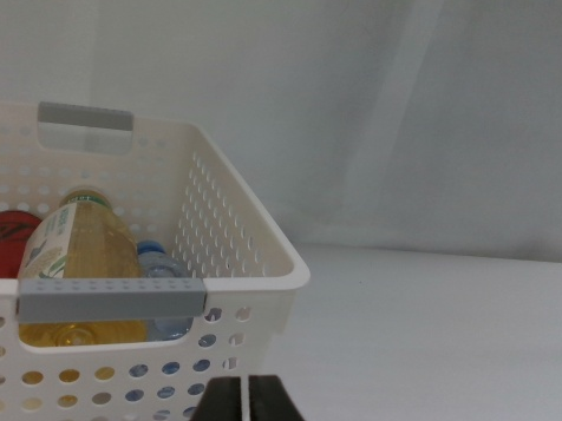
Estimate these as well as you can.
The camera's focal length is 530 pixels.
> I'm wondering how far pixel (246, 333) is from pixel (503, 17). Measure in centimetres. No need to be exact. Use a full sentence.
A string stretched from pixel (503, 17) to pixel (246, 333) would measure 43 cm.
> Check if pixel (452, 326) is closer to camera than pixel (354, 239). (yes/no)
yes
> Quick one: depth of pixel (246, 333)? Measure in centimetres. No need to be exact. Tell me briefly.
The photo places pixel (246, 333) at a depth of 27 cm.
